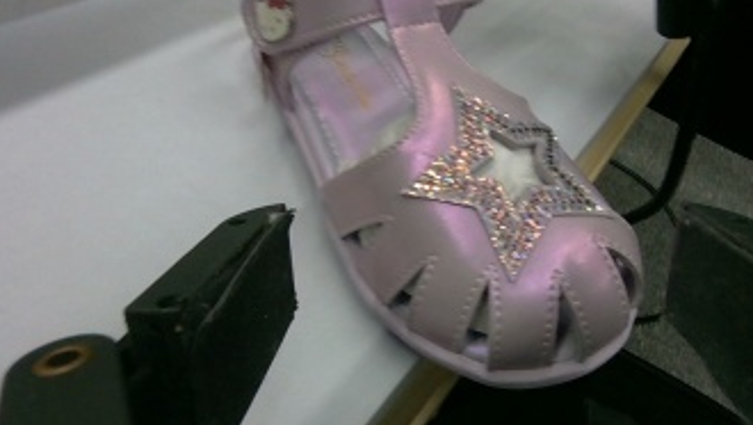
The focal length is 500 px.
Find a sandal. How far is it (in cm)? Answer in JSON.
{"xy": [487, 245], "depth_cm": 11.8}
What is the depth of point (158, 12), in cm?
22.0
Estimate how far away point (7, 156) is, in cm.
15.8
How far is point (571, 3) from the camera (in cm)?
30.3
